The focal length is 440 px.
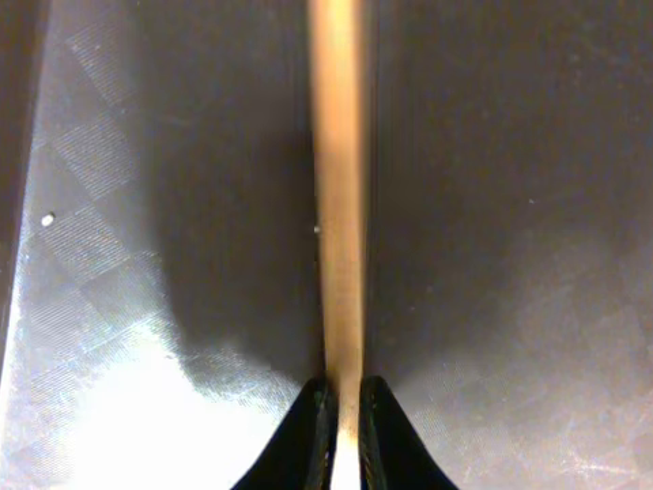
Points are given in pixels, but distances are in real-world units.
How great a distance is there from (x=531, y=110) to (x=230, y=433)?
0.302 feet

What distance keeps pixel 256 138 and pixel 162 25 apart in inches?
0.93

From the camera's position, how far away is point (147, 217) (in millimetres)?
84

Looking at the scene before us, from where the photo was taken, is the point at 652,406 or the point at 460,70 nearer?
the point at 460,70

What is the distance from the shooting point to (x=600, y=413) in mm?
104

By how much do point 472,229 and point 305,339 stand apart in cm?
4.1

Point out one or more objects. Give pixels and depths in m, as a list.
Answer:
- wooden chopstick [339, 177]: 0.084 m

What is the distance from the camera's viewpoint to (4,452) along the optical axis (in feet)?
0.316

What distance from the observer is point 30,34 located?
0.074 m

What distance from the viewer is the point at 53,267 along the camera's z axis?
85 mm

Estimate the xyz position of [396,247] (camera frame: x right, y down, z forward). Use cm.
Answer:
(1.4, 0.0, 8.9)

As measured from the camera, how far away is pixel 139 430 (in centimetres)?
9.7

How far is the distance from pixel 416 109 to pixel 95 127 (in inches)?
2.27

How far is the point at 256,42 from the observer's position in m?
0.076

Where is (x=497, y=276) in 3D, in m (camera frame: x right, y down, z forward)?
(0.036, 0.007, 0.092)

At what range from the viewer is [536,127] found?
8.4cm

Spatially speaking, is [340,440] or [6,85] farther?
[340,440]
